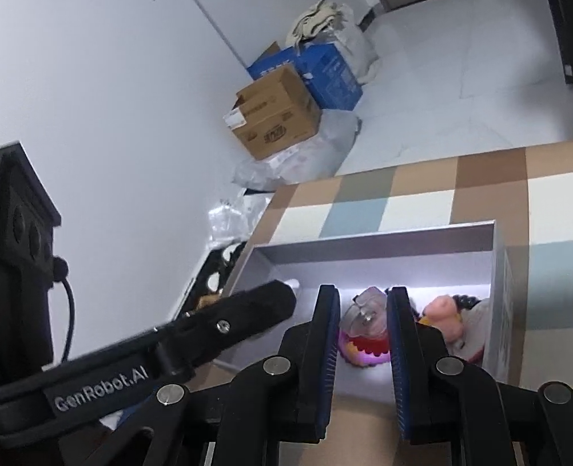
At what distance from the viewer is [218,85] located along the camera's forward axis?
119.7 centimetres

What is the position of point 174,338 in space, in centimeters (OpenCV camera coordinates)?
(-3.4, 3.1, 9.9)

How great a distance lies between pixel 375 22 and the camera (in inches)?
78.84

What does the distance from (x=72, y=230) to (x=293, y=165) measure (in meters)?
0.693

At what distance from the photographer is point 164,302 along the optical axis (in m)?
1.057

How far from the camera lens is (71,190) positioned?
2.781 ft

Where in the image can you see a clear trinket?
(366,314)

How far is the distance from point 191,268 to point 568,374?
1099 millimetres

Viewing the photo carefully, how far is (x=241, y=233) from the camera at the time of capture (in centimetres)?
113.2

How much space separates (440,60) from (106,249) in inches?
55.07

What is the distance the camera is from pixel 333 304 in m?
0.108

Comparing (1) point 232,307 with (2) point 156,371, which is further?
(1) point 232,307

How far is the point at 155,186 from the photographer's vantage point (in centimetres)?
104.2

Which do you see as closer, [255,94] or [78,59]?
[78,59]

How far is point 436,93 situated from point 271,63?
0.622 meters

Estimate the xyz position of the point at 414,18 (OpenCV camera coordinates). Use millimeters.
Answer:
(699, -1266, 1700)

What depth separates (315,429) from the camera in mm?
69

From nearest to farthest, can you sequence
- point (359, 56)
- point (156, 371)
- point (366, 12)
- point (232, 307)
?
1. point (156, 371)
2. point (232, 307)
3. point (359, 56)
4. point (366, 12)
